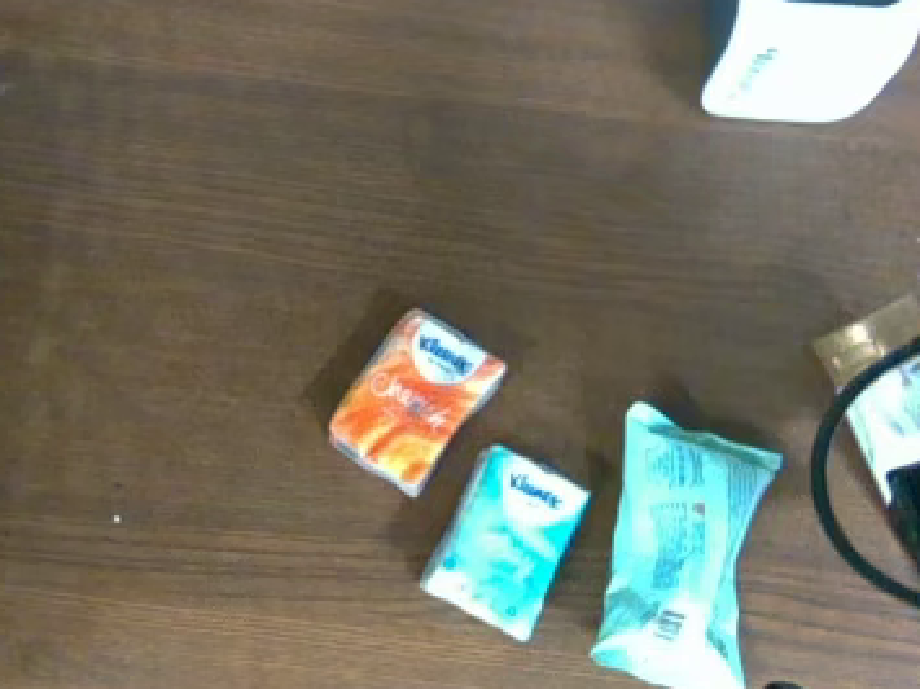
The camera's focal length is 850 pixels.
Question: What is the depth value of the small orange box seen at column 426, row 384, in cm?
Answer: 39.5

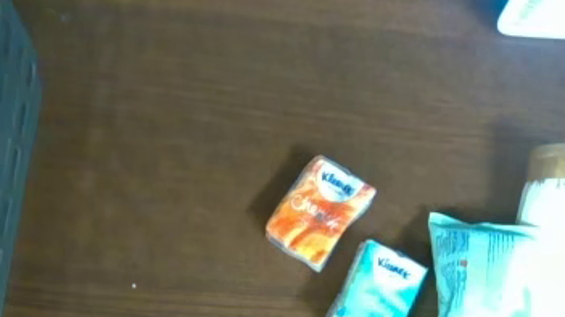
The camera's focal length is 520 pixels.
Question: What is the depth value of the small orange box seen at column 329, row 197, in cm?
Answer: 39.6

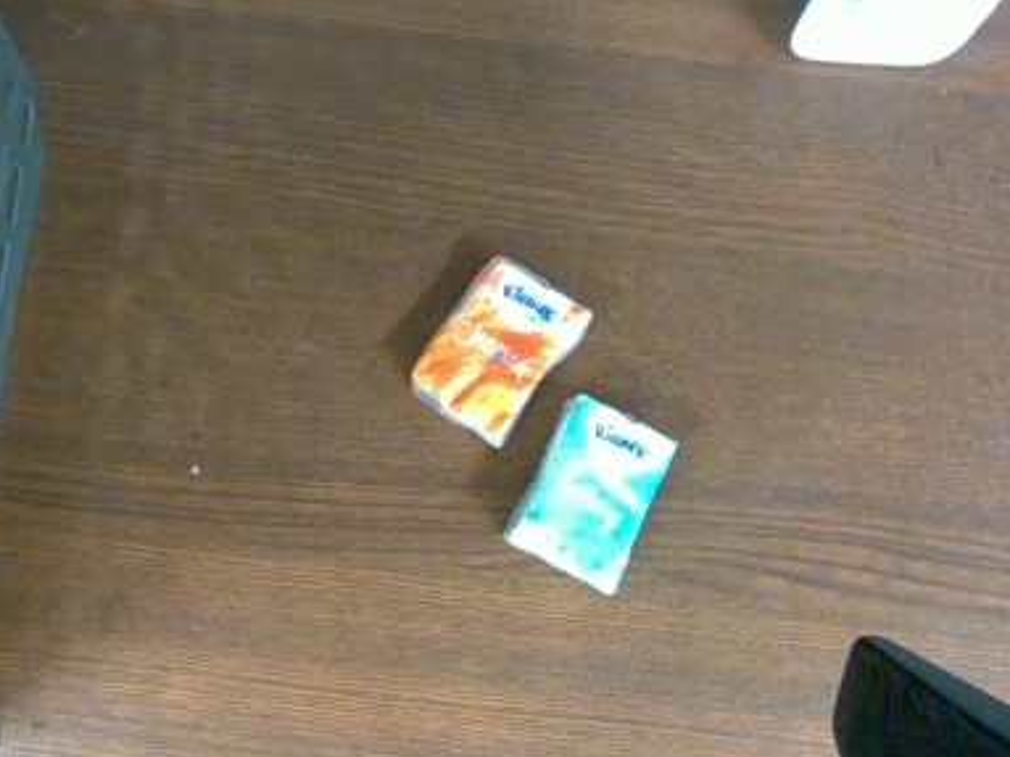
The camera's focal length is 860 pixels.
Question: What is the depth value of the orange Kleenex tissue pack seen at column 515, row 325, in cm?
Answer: 39.9

